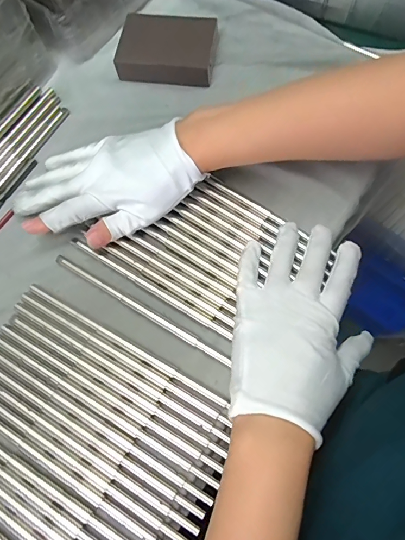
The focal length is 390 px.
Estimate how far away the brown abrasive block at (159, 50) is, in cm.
41.2
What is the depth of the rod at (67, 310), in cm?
31.5
